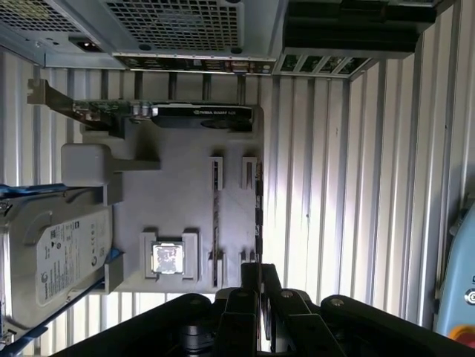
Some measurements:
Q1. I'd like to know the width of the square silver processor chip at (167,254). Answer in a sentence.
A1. To grasp the square silver processor chip at (167,254), the gripper must open about 4 centimeters.

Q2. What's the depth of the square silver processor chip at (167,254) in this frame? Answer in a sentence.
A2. The range from the camera to the square silver processor chip at (167,254) is 33 centimeters.

